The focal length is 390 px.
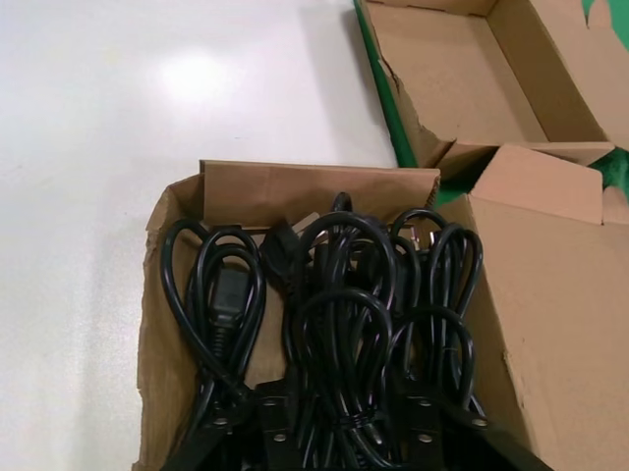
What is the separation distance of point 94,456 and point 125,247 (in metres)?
0.13

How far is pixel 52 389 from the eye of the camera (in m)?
0.23

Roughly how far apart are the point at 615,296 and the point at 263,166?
326 millimetres

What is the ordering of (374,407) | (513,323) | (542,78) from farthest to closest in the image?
(542,78), (513,323), (374,407)

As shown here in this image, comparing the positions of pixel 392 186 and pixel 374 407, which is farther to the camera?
pixel 392 186

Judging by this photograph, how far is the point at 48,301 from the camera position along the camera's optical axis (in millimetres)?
246

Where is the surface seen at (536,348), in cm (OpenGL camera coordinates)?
(15.9, -8.0, -27.6)

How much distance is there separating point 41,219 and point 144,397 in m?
0.15

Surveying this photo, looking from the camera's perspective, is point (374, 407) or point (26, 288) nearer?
point (374, 407)

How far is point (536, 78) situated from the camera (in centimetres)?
42.4

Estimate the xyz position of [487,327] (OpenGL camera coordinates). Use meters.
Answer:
(0.123, -0.064, -0.275)

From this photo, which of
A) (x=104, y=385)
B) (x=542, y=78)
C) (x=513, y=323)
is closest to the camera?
(x=104, y=385)

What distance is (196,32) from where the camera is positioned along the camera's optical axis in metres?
0.37

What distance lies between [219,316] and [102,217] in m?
0.12

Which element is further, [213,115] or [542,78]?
[542,78]

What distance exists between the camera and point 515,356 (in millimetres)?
263

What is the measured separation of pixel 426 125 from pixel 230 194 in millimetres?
166

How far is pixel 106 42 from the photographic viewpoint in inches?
13.40

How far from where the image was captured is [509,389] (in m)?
0.26

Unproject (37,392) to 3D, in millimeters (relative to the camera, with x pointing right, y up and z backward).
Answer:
(-165, -92, -225)

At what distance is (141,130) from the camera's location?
0.31 m

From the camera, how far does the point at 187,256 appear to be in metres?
0.26

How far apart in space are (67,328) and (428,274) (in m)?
0.24
